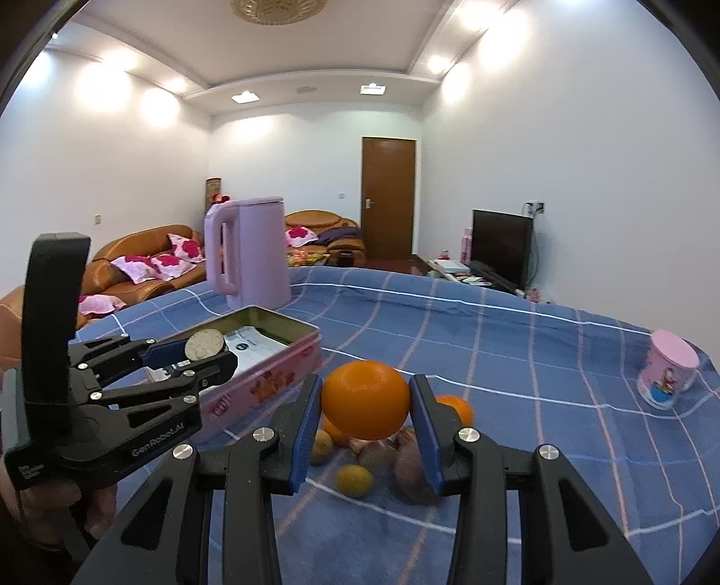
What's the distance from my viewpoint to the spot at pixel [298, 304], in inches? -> About 21in from the camera.
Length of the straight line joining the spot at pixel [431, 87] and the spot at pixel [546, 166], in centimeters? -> Roughly 277cm in a straight line.
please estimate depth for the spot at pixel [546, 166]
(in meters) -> It's roughly 1.22m from the lens.
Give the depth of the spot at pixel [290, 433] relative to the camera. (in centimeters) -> About 8cm from the camera.
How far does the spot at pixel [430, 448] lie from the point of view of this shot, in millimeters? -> The depth is 72mm.
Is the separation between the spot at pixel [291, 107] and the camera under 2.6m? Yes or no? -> no
